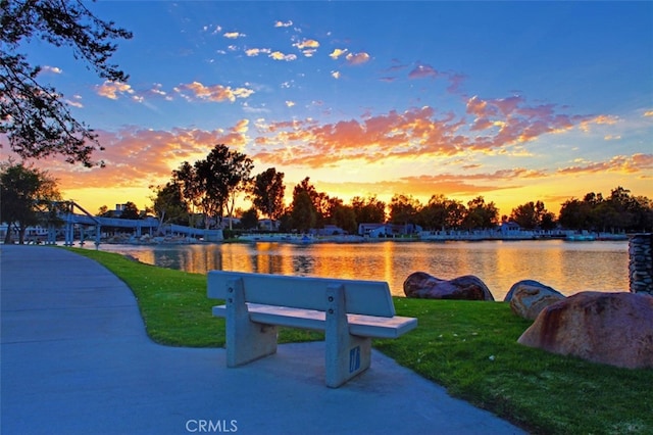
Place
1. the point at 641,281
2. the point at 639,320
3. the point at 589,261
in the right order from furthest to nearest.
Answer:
the point at 589,261, the point at 641,281, the point at 639,320

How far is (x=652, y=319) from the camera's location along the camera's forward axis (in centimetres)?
421

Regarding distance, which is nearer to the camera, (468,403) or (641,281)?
(468,403)

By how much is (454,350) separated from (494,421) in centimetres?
161

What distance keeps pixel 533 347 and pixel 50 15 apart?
1102 cm

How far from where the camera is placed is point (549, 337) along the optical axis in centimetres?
465

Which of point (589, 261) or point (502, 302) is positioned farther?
point (589, 261)

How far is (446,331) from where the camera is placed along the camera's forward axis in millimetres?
5887

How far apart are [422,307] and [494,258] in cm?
2456

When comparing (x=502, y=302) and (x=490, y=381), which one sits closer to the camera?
(x=490, y=381)

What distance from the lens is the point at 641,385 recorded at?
12.1 feet

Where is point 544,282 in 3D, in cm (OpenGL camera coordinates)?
(831, -247, -1767)

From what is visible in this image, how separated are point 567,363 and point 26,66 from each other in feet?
39.3

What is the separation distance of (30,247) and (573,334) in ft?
112

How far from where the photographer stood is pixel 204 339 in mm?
5465

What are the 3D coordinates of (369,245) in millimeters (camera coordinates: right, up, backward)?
(5991, -3877, -63969)

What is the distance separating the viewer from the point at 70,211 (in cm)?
4478

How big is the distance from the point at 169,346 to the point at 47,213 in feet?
147

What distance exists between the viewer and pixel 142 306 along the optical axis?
7801 millimetres

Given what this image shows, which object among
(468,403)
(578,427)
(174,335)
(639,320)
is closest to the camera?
(578,427)

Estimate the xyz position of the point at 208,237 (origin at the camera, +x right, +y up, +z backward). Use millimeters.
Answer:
(-19662, -3320, -77250)

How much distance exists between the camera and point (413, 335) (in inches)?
224

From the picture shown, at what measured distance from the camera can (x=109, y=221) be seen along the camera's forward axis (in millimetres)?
65062
